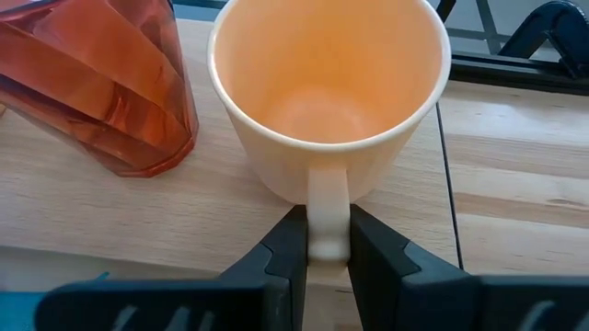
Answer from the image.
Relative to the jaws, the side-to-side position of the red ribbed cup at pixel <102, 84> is 0.087m to the left.
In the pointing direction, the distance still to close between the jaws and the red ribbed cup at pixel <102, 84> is 0.022m.
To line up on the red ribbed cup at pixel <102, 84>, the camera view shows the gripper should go up.
